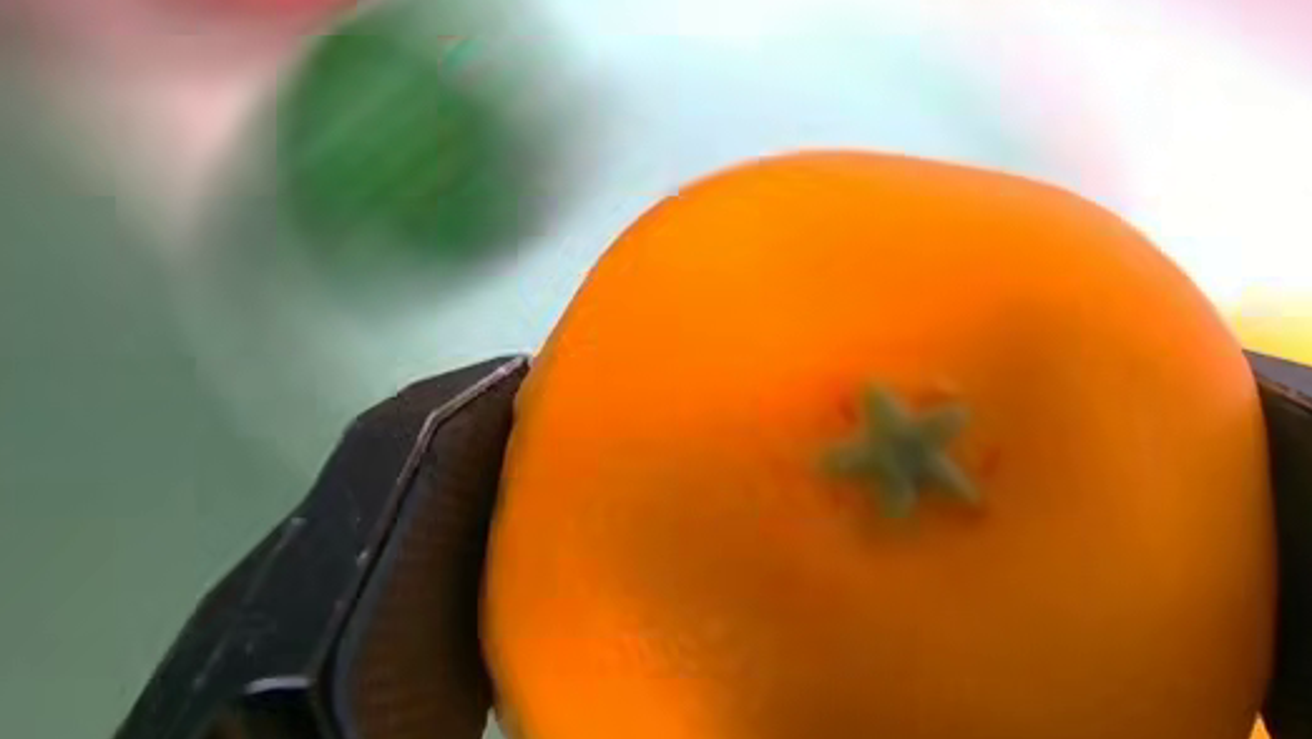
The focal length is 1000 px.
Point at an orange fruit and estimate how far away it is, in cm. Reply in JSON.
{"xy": [878, 617], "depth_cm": 6.7}
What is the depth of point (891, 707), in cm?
6.5
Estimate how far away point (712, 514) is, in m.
0.07
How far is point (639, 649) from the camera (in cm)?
7.0
